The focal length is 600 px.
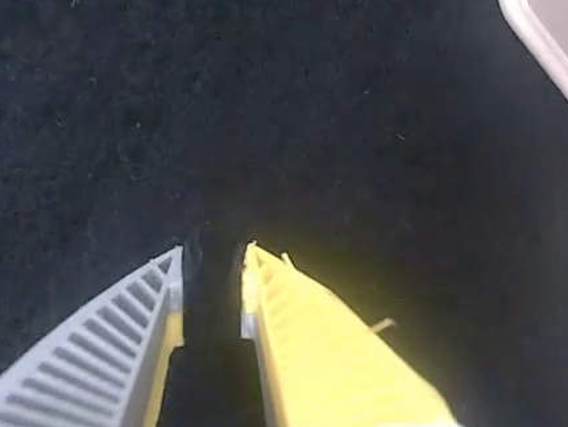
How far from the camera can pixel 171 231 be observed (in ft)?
0.506

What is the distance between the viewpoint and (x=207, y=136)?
0.516 feet

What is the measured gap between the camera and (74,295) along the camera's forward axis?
0.147 metres

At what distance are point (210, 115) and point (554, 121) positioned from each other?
0.346 feet

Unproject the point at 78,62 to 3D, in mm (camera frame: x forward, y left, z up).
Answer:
(149, 52, 38)

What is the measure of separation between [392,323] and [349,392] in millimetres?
81

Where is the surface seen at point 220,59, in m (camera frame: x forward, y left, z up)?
(0.159, 0.017, 0.041)

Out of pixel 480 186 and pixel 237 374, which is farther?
pixel 480 186

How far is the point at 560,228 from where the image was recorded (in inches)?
7.29

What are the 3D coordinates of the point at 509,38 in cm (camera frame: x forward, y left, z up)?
(18.3, -6.8, 5.3)

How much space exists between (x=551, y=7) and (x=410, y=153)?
0.193ft

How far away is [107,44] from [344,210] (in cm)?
7.7

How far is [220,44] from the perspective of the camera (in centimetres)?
15.9

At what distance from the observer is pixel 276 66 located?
6.43 inches

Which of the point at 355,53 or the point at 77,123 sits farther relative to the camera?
the point at 355,53

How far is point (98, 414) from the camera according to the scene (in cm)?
8.6

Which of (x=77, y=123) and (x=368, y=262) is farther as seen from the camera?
(x=368, y=262)

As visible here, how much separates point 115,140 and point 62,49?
1.05 inches

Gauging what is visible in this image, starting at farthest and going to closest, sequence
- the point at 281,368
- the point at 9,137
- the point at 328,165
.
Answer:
the point at 328,165
the point at 9,137
the point at 281,368

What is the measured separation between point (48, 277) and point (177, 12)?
0.250 ft

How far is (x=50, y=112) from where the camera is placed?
14.7cm

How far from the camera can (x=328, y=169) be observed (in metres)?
0.166

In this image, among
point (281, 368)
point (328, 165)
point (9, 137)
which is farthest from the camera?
point (328, 165)
